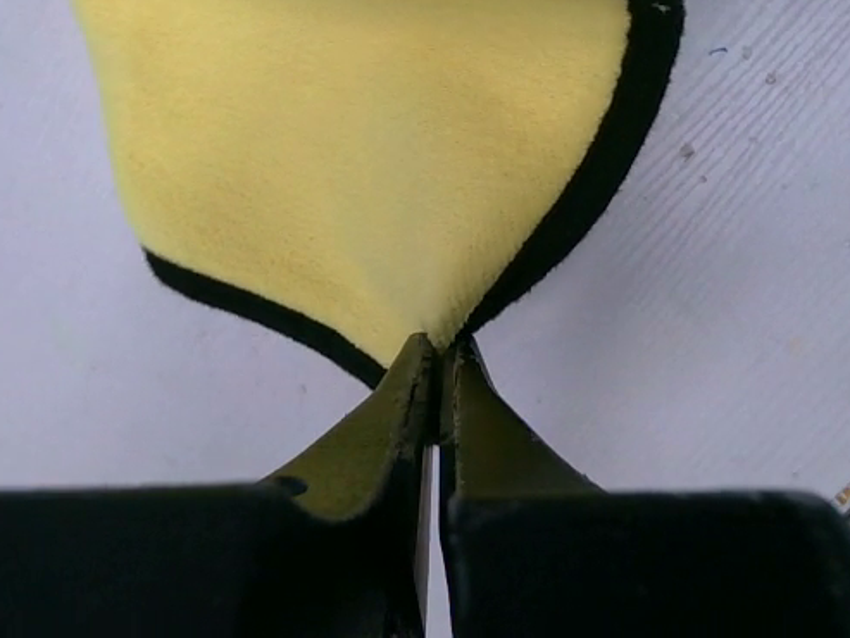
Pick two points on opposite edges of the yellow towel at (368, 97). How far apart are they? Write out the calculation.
True size ≈ 15.9 cm
Edges: (104, 97), (661, 97)
Apparent size = 661 - 104 = 557 px
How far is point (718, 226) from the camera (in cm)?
20.9
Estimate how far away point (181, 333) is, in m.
0.236
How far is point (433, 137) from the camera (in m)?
0.174
